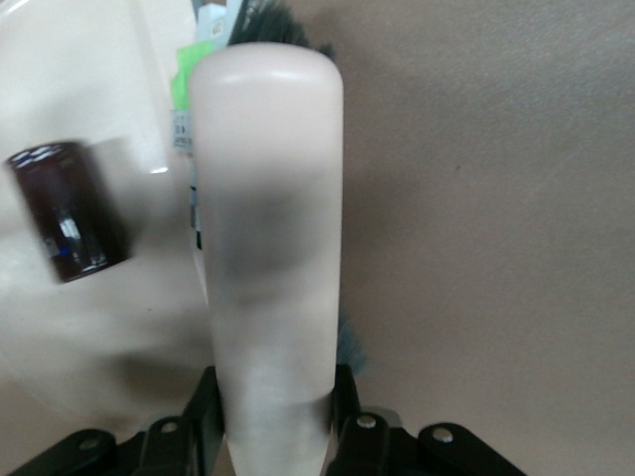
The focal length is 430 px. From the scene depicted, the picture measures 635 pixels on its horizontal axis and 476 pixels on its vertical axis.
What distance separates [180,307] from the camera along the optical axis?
7.50 inches

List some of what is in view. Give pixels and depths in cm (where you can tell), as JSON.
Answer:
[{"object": "small brush", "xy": [270, 230], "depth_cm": 11.6}, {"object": "dark maroon cylinder", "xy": [67, 214], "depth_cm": 16.8}, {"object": "white-and-green switch", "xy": [187, 76]}]

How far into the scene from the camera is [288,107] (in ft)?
0.354

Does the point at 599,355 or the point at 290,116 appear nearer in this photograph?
the point at 290,116

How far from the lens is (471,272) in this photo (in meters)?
0.168

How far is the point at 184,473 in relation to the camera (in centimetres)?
9.0

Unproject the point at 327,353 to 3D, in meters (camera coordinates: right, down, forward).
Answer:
(0.003, 0.037, 0.137)

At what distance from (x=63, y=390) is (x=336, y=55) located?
20.9 cm

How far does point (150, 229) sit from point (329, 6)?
11.6 centimetres

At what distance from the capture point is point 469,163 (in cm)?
15.8

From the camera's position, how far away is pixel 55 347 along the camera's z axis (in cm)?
20.9

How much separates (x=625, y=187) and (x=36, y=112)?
235 millimetres

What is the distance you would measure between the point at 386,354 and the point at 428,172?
0.078m

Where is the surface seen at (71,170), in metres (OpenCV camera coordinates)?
(-0.100, -0.027, 0.168)

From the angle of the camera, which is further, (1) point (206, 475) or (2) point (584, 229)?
(2) point (584, 229)

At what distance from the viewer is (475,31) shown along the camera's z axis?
0.147 meters

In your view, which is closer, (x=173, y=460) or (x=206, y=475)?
(x=173, y=460)

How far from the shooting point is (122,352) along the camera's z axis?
0.664 ft
